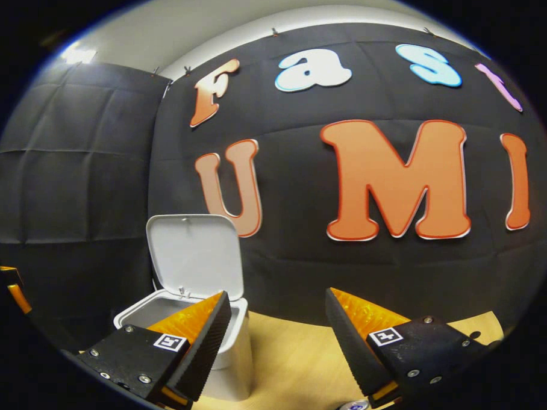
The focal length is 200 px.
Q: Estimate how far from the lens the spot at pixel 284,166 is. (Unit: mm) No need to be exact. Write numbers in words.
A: Four hundred sixty-three millimetres
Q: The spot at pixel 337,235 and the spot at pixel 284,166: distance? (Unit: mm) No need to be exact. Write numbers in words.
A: Two hundred twenty-three millimetres
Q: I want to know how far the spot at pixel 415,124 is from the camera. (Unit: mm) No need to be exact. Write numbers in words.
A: Three hundred four millimetres
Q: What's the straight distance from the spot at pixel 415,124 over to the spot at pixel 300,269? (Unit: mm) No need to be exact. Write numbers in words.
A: Four hundred eighty-six millimetres
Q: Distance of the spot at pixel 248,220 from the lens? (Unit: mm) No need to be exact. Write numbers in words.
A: Five hundred twenty-three millimetres
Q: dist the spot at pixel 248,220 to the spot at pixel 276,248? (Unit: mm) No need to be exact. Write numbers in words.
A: One hundred sixteen millimetres
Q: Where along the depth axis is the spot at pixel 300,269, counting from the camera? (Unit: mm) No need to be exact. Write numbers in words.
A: Four hundred sixty-two millimetres
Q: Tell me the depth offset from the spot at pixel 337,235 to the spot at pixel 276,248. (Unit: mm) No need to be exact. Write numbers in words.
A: Eighty-four millimetres
